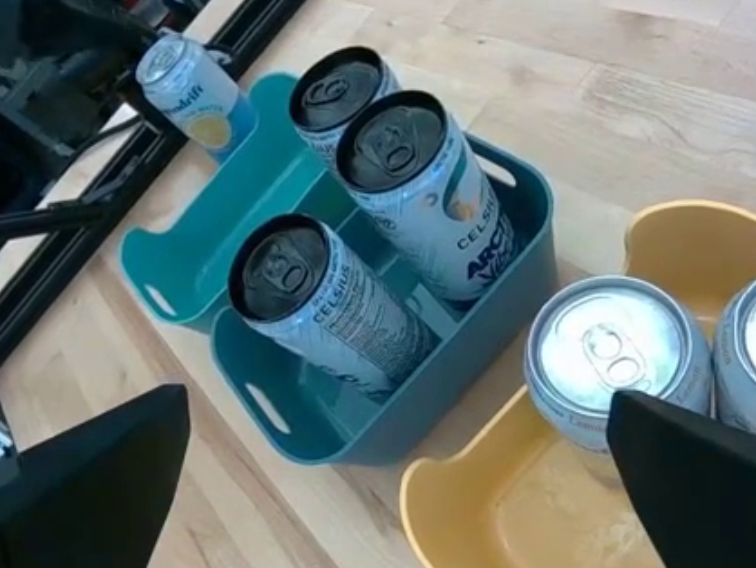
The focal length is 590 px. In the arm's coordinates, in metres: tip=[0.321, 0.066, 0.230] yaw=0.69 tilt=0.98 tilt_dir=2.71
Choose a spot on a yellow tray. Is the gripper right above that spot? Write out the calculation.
Yellow tray: at (530, 541)
Spot straight below the gripper: (629, 533)
Offset right in the picture ≈ -0.047 m
Offset up in the picture ≈ -0.002 m
Picture right, in the arm's axes = (cos(yaw), sin(yaw)) = (cos(0.69), sin(0.69)) = (0.771, 0.637)
Picture up, in the arm's axes = (-sin(yaw), cos(yaw)) = (-0.637, 0.771)
Move = offset right × picture right + offset up × picture up = -0.047 × (0.771, 0.637) + (-0.002) × (-0.637, 0.771) = (-0.035, -0.031) m
New position = tip + move = (0.321, 0.066) + (-0.035, -0.031) = (0.286, 0.035) m
Length of the move = √((-0.035)² + (-0.031)²) = 0.047 m
Lined up (within 0.02 m)? 0.047 ≥ 0.02, so no
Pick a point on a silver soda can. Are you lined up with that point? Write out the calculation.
Silver soda can: at (313, 299)
Spot straight below the gripper: (629, 533)
Offset right in the picture ≈ -0.080 m
Offset up in the picture ≈ 0.080 m
Picture right, in the arm's axes = (cos(yaw), sin(yaw)) = (cos(0.69), sin(0.69)) = (0.771, 0.637)
Picture up, in the arm's axes = (-sin(yaw), cos(yaw)) = (-0.637, 0.771)
Move = offset right × picture right + offset up × picture up = -0.080 × (0.771, 0.637) + 0.080 × (-0.637, 0.771) = (-0.113, 0.011) m
New position = tip + move = (0.321, 0.066) + (-0.113, 0.011) = (0.208, 0.077) m
Length of the move = √((-0.113)² + 0.011²) = 0.114 m
Lined up (within 0.02 m)? 0.114 ≥ 0.02, so no
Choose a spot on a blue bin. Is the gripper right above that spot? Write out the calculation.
Blue bin: at (330, 426)
Spot straight below the gripper: (629, 533)
Offset right in the picture ≈ -0.168 m
Offset up in the picture ≈ 0.076 m
Picture right, in the arm's axes = (cos(yaw), sin(yaw)) = (cos(0.69), sin(0.69)) = (0.771, 0.637)
Picture up, in the arm's axes = (-sin(yaw), cos(yaw)) = (-0.637, 0.771)
Move = offset right × picture right + offset up × picture up = -0.168 × (0.771, 0.637) + 0.076 × (-0.637, 0.771) = (-0.178, -0.048) m
New position = tip + move = (0.321, 0.066) + (-0.178, -0.048) = (0.143, 0.018) m
Length of the move = √((-0.178)² + (-0.048)²) = 0.184 m
Lined up (within 0.02 m)? 0.184 ≥ 0.02, so no
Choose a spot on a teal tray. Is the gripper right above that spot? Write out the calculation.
Teal tray: at (274, 181)
Spot straight below the gripper: (629, 533)
Offset right in the picture ≈ -0.232 m
Offset up in the picture ≈ 0.308 m
Picture right, in the arm's axes = (cos(yaw), sin(yaw)) = (cos(0.69), sin(0.69)) = (0.771, 0.637)
Picture up, in the arm's axes = (-sin(yaw), cos(yaw)) = (-0.637, 0.771)
Move = offset right × picture right + offset up × picture up = -0.232 × (0.771, 0.637) + 0.308 × (-0.637, 0.771) = (-0.375, 0.090) m
New position = tip + move = (0.321, 0.066) + (-0.375, 0.090) = (-0.054, 0.156) m
Length of the move = √((-0.375)² + 0.090²) = 0.386 m
Lined up (within 0.02 m)? 0.386 ≥ 0.02, so no
